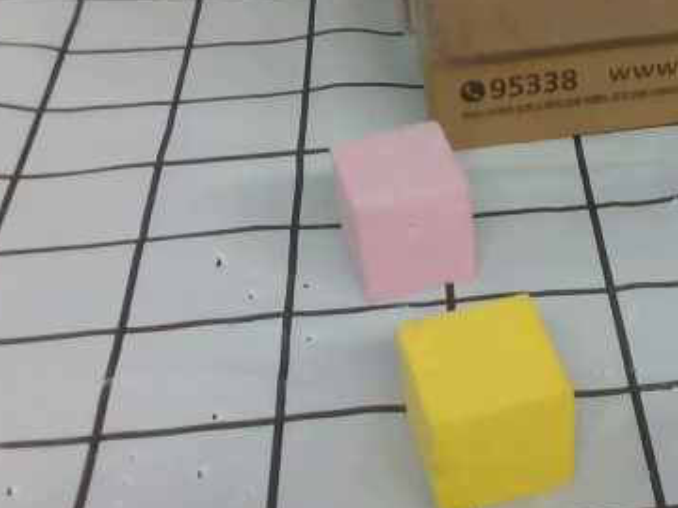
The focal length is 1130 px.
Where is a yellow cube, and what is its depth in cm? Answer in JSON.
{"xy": [486, 403], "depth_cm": 26.3}
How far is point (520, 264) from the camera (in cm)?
35.2
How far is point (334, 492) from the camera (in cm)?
28.9
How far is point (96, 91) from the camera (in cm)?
43.3
